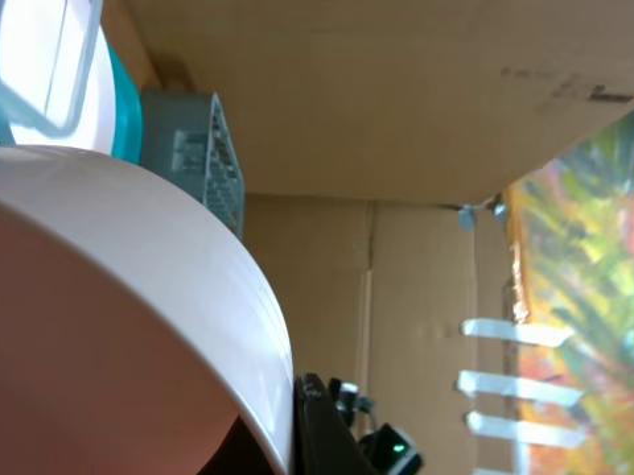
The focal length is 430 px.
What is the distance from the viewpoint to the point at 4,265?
100mm

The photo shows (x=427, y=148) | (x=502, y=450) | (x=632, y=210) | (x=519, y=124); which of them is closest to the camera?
(x=519, y=124)

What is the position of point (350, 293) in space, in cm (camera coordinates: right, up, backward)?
(8.7, -14.8, -114.0)

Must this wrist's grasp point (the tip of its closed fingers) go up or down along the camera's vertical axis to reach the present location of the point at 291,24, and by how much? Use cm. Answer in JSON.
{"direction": "up", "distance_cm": 31.1}

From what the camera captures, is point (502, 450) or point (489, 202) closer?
point (502, 450)

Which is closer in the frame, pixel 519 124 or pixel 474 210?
pixel 519 124

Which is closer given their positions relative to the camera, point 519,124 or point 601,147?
point 519,124

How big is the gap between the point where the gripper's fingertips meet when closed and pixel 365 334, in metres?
1.052

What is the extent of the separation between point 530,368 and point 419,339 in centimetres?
27.1

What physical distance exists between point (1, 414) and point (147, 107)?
55.6 centimetres

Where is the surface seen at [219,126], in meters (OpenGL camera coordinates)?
(-0.161, 0.185, -0.702)

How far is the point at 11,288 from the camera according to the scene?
104 millimetres

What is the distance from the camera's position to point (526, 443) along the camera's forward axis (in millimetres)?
1055

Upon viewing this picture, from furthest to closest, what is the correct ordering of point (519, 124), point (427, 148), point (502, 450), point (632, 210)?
point (632, 210), point (502, 450), point (427, 148), point (519, 124)

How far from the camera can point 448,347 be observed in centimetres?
110.6

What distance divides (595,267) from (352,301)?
618 mm

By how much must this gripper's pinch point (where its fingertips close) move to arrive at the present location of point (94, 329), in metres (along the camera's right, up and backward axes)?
(-0.052, 0.010, -0.015)

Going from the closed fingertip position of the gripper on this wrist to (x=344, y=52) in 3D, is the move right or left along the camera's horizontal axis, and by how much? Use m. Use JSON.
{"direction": "right", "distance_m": 0.044}

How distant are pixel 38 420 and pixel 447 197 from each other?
3.583ft

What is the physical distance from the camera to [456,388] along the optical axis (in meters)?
1.084

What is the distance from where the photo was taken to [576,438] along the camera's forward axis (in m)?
1.056

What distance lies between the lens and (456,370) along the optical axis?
1093mm

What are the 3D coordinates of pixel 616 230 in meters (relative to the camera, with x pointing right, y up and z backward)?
(0.763, 0.019, -1.137)

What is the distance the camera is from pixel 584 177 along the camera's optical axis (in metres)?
1.169

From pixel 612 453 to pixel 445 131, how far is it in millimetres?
889

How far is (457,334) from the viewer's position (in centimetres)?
111.3

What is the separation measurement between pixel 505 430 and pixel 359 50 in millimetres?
949
